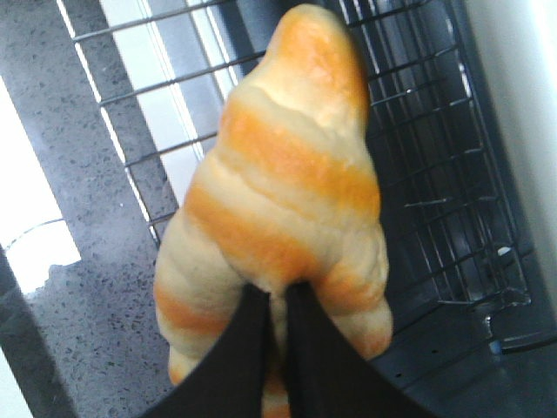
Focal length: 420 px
- For the spot at (233, 189) and the spot at (18, 15), which is farther from the camera?
- The spot at (18, 15)
- Need depth of the spot at (442, 310) from the camera. Use cm.
- 25 cm
- Depth ordering question: the spot at (119, 138) in front of the spot at (270, 283) relative to the camera? (yes/no)
- No
- Calculate the distance from the spot at (119, 138) to the spot at (442, 310). Use cm.
- 20 cm
